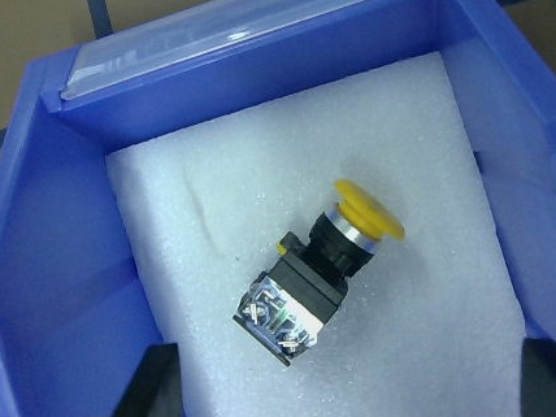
Prompt: How far away along the pointing direction is the yellow button at pixel (322, 265) from the gripper fingertips, in cm? Reply in plain English.
Response: Roughly 9.7 cm ahead of the tips.

